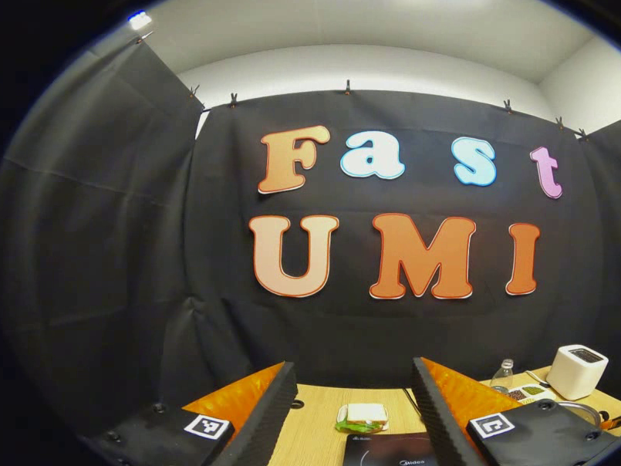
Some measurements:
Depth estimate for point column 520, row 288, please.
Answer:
62.4 cm
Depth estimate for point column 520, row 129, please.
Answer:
71.4 cm
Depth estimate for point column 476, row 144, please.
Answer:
74.5 cm
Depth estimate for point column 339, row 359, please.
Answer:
71.1 cm
